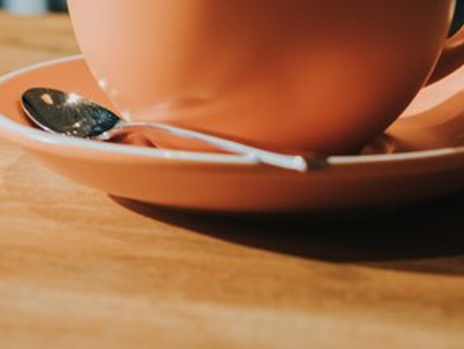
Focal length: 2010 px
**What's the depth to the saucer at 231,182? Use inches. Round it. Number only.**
20

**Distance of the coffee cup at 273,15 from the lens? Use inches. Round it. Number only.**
21

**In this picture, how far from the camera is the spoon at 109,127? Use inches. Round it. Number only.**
22

